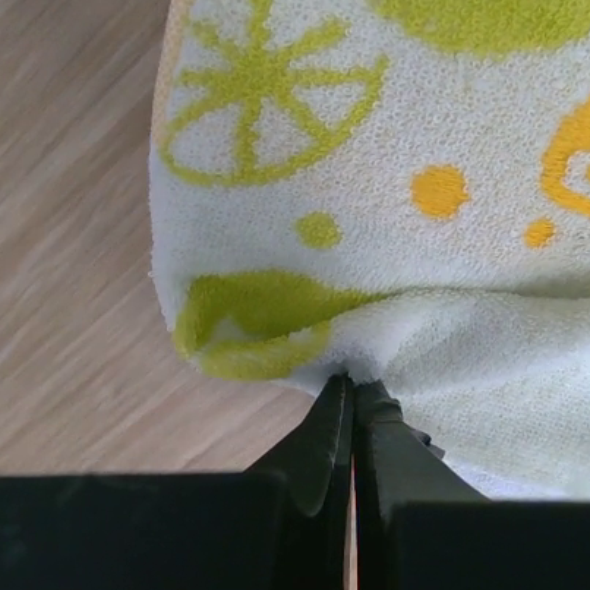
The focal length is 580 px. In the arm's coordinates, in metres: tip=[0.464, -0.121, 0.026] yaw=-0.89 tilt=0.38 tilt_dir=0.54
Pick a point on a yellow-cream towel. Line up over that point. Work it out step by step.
Yellow-cream towel: pixel (480, 188)
Spot straight below the gripper: (354, 387)
Offset right in the image ≈ 0.028 m
Offset up in the image ≈ 0.053 m
Image right, in the arm's axes = (cos(yaw), sin(yaw)) = (cos(-0.89), sin(-0.89)) = (0.629, -0.777)
Image up, in the arm's axes = (-sin(yaw), cos(yaw)) = (0.777, 0.629)
Move = offset right × image right + offset up × image up = 0.028 × (0.629, -0.777) + 0.053 × (0.777, 0.629) = (0.059, 0.012) m
Goal = tip + move = (0.464, -0.121) + (0.059, 0.012) = (0.523, -0.109) m
Length of the move = √(0.059² + 0.012²) = 0.060 m
Lined up before moving (within 0.02 m)? 0.060 ≥ 0.02, so no
